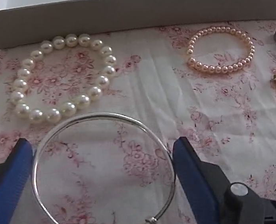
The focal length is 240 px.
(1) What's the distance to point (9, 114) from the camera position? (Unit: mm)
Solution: 132 millimetres
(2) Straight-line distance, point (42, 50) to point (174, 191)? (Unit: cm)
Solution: 12.4 centimetres
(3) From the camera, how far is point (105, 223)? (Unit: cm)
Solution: 11.1 centimetres
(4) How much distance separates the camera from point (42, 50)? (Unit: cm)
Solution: 15.6 centimetres
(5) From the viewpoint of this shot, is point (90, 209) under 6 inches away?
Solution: yep
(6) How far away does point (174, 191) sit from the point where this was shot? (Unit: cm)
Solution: 12.3 centimetres
